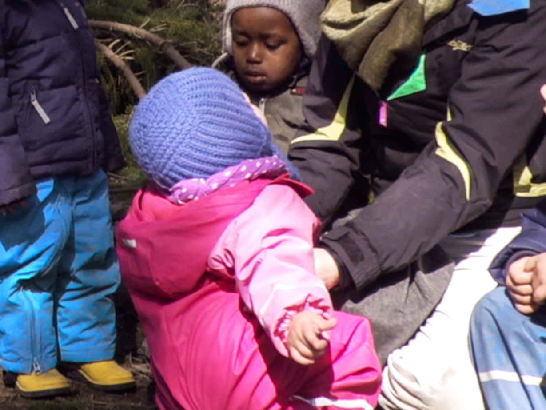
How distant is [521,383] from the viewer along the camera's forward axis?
9.79 feet

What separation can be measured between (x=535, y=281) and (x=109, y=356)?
168 cm

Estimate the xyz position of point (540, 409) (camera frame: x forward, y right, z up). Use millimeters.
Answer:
(2960, 627, -482)

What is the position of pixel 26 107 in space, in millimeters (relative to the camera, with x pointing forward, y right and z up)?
(3757, -800, 314)

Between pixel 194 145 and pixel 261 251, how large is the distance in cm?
34

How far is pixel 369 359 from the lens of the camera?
309 cm

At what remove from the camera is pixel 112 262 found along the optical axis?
13.4ft

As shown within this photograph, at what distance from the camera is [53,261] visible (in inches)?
150

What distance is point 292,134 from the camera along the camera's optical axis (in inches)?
150

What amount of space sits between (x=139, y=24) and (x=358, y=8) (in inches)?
156

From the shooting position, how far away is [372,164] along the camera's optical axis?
355 cm

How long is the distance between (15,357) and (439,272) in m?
1.42

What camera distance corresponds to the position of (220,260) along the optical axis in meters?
3.01

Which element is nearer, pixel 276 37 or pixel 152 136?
pixel 152 136

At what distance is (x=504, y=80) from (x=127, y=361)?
1.86m

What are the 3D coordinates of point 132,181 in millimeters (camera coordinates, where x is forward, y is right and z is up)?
(5339, -641, 107)

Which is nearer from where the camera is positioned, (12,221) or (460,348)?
(460,348)

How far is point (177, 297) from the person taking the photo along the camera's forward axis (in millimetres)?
3209

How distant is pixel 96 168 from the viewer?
3925 millimetres

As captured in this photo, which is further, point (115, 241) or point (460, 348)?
point (115, 241)

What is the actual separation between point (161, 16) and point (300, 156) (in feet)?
12.8
